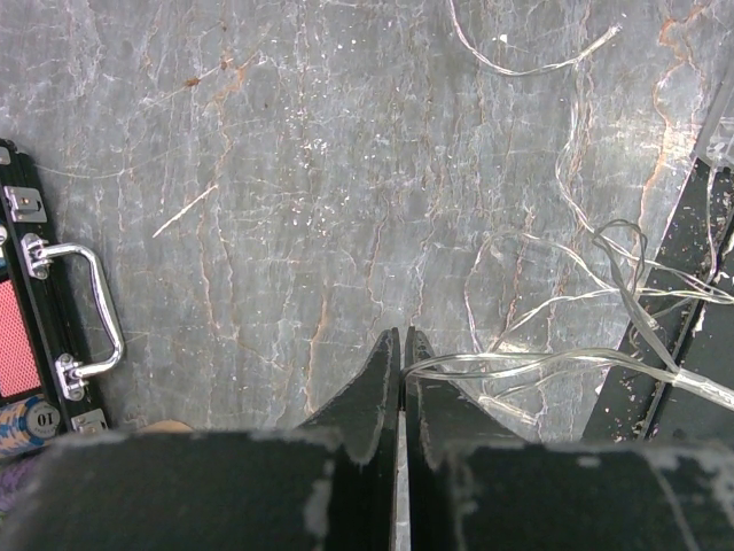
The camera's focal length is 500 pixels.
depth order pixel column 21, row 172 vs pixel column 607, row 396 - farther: pixel column 21, row 172
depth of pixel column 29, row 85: 0.431 m
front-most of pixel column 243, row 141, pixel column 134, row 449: pixel column 134, row 449
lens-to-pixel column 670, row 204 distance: 0.260 m
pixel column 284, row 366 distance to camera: 0.355 m
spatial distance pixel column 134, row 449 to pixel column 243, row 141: 0.348 m
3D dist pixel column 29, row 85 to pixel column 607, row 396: 0.498 m
